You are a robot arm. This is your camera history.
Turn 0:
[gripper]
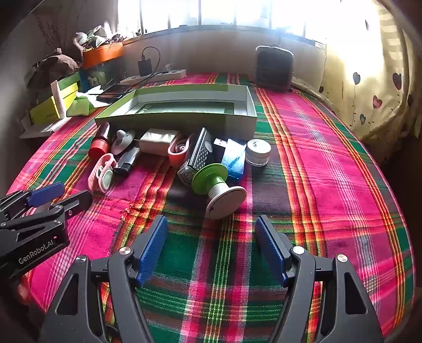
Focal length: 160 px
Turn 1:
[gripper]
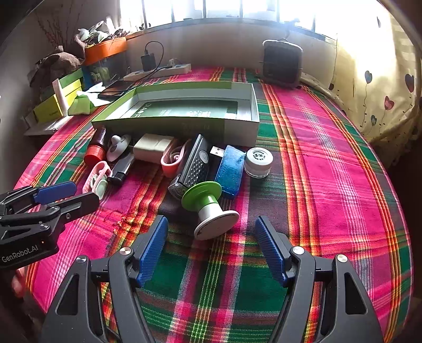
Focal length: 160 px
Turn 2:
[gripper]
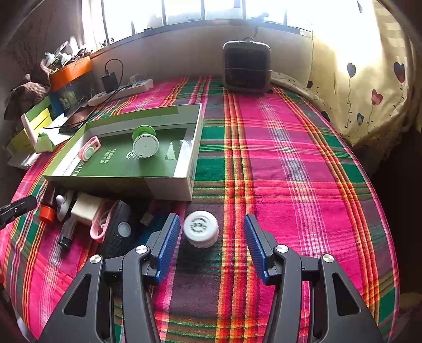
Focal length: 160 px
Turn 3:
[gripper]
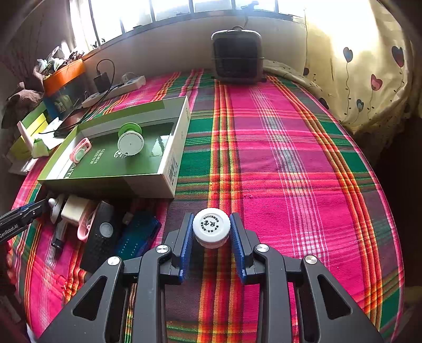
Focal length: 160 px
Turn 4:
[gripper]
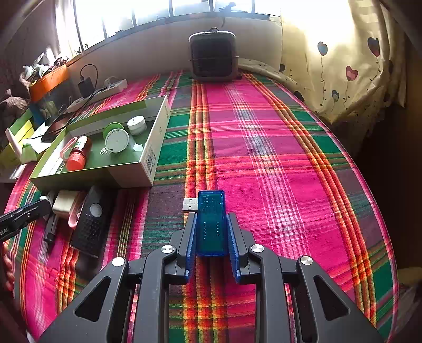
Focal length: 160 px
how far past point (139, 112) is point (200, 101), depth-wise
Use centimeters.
Approx. 3.8 centimetres.

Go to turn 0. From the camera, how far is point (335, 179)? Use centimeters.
Approx. 15.5 centimetres.

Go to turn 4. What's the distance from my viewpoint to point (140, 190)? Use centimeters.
Approx. 15.7 centimetres.

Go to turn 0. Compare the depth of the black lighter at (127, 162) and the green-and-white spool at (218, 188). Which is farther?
The black lighter.

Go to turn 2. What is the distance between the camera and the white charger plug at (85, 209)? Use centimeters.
Approx. 13.2 centimetres.

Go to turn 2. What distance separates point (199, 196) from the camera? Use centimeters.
Approx. 16.2 centimetres.

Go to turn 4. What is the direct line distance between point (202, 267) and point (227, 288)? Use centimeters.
Approx. 2.5 centimetres.

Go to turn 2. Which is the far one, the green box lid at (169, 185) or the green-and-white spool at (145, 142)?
The green-and-white spool.

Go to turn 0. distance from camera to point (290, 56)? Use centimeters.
Approx. 31.3 centimetres.

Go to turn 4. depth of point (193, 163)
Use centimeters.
Approx. 17.5 centimetres.

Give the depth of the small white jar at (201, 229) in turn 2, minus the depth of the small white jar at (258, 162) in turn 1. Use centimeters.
-2.7 centimetres.

